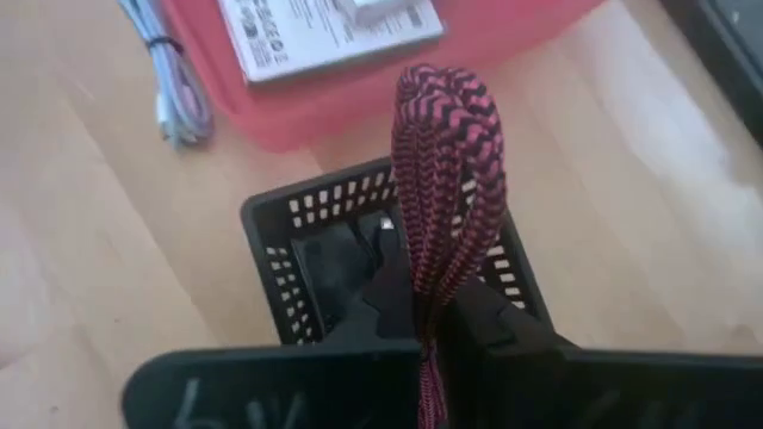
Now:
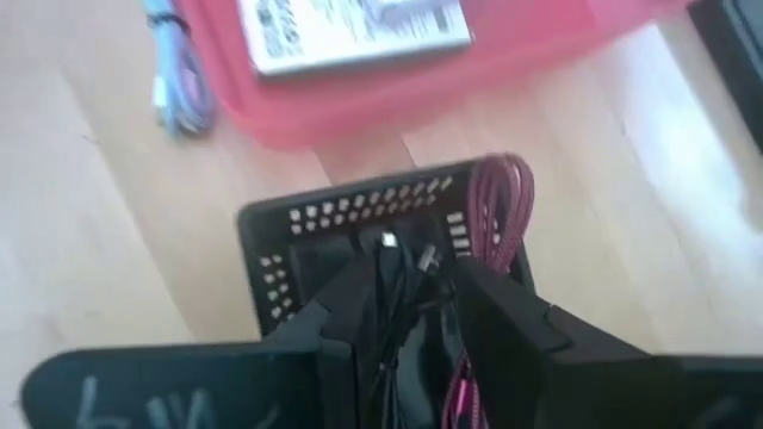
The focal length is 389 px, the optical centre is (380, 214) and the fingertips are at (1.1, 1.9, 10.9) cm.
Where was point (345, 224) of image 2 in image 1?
[342, 213]
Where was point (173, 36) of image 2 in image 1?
[169, 57]
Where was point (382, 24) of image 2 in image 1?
[359, 26]
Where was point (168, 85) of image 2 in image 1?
[169, 102]
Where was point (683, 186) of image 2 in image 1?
[668, 155]
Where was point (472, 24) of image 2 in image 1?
[444, 17]
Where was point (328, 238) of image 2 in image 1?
[328, 228]
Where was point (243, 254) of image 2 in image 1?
[251, 245]
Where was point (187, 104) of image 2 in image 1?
[187, 117]
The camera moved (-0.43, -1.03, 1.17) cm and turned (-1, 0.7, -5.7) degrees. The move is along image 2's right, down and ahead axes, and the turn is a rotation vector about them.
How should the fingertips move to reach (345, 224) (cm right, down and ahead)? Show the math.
Same point in image 1: (342, 213)
Lens distortion: small
Corrected for the turn = (342, 213) rotated by (1, -0.7, 5.7) degrees = (338, 202)
Parallax in y = 202 - 224 = -22 px
Pixels from centre = 202 - 214 = -12 px
Depth = (focal length * move down - pixels from centre * move ahead) / parallax = (389 * (-1.03) - (-12) * 1.17) / (-22) = (-400.67 - (-14.04)) / (-22) = -386.63 / (-22) = 17.6 cm
Right of the camera = (x - centre x) * depth / focal length = (345 - 380) * 17.6 / 389 = -1.6 cm
Down from the camera = (y - centre y) * depth / focal length = (224 - 214) * 17.6 / 389 = 0.5 cm
Offset = (right, down, depth) - fingertips = (-1.6, 0.5, 17.6) - (1.1, 1.9, 10.9) = (-2.7, -1.4, 6.7) cm
Between the fingers? no
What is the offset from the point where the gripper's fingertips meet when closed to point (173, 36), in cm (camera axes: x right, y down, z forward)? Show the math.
Same point in image 1: (169, 57)
Lens distortion: small
Corrected for the turn = (169, 57) rotated by (1, -0.7, 5.7) degrees = (178, 27)
Parallax in y = 27 - 36 = -9 px, too small to triangulate
Depth ~ 17.5 cm
Right of the camera = (x - centre x) * depth / focal length = (173 - 380) * 17.5 / 389 = -9.3 cm
Down from the camera = (y - centre y) * depth / focal length = (36 - 214) * 17.5 / 389 = -8.0 cm
Offset = (right, down, depth) - fingertips = (-9.3, -8.0, 17.5) - (1.1, 1.9, 10.9) = (-10.4, -9.9, 6.6) cm
Between the fingers? no
